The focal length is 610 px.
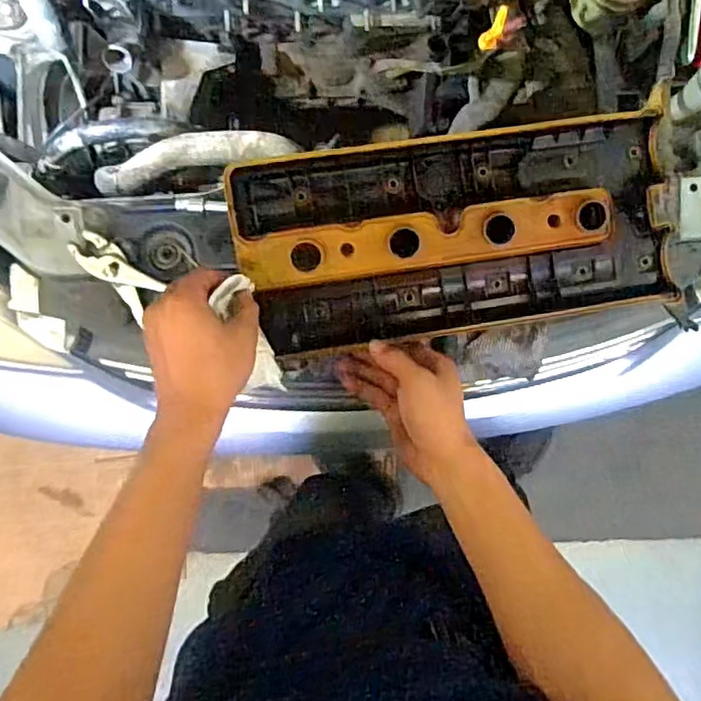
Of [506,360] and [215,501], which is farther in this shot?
[215,501]

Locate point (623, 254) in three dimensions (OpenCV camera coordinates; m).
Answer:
(0.291, -0.102, 0.616)

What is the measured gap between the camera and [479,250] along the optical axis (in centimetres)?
58.6

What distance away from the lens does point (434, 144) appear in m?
0.593

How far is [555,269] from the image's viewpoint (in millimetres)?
618

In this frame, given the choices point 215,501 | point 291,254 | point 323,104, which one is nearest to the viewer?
point 291,254

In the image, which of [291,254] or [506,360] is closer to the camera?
[291,254]

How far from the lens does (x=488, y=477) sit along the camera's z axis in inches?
20.11

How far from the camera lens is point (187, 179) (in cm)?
85.7

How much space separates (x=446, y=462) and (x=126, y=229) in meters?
0.403

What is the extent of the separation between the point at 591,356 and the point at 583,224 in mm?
208

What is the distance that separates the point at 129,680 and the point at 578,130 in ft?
1.890

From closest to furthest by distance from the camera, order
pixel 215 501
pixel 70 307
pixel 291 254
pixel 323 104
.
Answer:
pixel 291 254, pixel 70 307, pixel 323 104, pixel 215 501

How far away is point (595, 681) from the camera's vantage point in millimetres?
433

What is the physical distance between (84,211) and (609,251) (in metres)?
0.547

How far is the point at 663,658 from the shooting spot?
1.541 m

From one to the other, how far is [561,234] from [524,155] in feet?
0.293

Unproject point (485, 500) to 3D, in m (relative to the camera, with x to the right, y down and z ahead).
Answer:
(0.112, 0.119, 0.506)

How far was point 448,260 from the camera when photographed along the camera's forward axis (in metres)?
0.584

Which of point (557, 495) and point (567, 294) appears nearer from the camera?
point (567, 294)

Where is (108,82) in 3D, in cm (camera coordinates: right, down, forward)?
(-33.4, -37.6, 86.2)

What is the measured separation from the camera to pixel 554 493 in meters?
1.486

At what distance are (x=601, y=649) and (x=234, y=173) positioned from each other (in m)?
0.490
